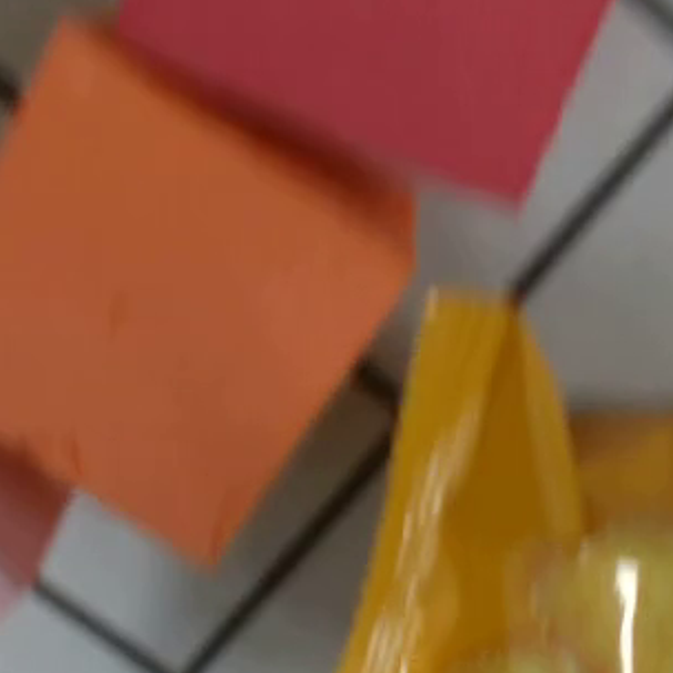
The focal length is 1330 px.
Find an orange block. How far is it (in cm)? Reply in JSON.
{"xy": [158, 288], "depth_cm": 12.8}
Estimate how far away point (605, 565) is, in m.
0.141
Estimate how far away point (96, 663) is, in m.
0.184
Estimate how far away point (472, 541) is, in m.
0.144
